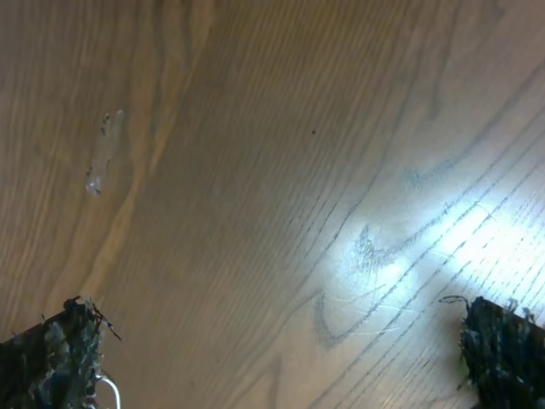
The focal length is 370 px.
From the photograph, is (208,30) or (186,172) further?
(186,172)

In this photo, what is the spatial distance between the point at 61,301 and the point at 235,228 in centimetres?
20.0

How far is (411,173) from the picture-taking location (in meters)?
0.29

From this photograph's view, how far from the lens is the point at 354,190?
299mm

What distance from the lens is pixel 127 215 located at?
32.7 centimetres

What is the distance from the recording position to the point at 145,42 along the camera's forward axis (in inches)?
10.90

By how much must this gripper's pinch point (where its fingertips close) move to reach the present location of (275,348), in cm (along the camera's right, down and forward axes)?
(0.3, 10.6, 26.5)

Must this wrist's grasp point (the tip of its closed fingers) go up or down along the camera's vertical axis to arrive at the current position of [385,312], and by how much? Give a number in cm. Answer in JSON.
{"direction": "down", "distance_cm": 6.4}

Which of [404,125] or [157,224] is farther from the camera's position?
[157,224]

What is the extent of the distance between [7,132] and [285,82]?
24.1 centimetres

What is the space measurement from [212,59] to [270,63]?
0.04m

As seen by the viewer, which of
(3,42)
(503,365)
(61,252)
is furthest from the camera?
(61,252)

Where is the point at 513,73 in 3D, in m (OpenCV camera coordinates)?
(0.172, -0.093, 0.260)

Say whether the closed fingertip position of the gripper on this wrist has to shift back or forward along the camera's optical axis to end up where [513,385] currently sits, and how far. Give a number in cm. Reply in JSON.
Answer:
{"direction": "back", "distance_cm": 1.7}

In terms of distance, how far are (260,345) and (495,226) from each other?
236mm

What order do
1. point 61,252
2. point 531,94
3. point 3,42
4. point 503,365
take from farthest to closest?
1. point 61,252
2. point 3,42
3. point 531,94
4. point 503,365

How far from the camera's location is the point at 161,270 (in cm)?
34.3

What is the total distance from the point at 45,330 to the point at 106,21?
0.883ft

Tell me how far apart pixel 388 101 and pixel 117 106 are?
0.699ft

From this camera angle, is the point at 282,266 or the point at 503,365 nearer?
the point at 503,365

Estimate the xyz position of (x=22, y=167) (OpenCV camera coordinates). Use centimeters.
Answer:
(-22.1, -3.2, 32.2)

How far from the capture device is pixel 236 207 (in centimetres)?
31.5

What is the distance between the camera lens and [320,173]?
29.7cm

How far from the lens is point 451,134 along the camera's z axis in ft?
0.91

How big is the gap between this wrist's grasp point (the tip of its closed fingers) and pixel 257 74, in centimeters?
22.5

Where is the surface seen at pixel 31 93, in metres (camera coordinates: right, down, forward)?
(-0.198, -0.091, 0.299)

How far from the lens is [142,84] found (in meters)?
0.29
